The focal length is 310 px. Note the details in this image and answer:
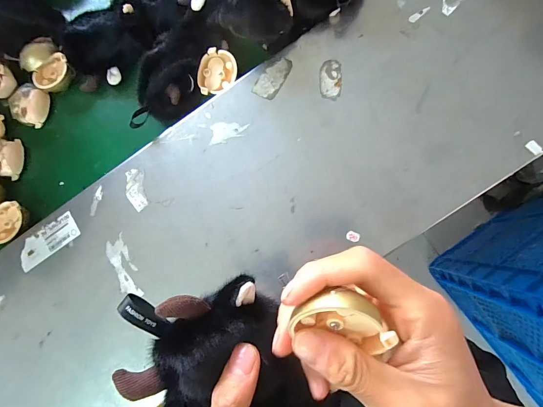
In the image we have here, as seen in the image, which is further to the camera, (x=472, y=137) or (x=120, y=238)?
(x=120, y=238)

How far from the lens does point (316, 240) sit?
30.9 centimetres

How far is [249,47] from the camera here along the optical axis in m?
0.359

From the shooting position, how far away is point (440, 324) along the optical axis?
0.153 metres

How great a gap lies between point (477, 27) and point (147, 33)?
1.183 ft

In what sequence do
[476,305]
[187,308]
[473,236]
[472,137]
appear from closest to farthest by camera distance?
[187,308] → [472,137] → [476,305] → [473,236]

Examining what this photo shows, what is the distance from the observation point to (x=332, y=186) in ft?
1.019

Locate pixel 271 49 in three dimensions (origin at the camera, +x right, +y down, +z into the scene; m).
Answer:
(-0.001, -0.180, 0.359)

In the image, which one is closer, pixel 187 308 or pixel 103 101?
pixel 187 308

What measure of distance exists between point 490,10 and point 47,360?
1.941 ft

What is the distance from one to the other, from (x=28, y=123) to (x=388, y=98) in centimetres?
42.7

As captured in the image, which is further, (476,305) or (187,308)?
(476,305)

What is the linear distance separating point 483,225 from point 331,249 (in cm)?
82.3

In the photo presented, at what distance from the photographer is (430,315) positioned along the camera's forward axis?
0.152m

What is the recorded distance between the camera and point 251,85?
0.333 meters

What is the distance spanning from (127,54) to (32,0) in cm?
13.9

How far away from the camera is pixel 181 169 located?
0.332 metres

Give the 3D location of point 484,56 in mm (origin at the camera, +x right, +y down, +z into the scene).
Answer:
(208, -143, 299)

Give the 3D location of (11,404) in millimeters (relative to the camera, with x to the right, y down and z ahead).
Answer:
(-288, 223, 340)

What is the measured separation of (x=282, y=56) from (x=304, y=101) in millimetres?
57

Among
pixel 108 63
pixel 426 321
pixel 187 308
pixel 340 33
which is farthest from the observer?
pixel 108 63

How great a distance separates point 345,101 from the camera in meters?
0.315

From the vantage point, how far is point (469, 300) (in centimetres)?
80.7
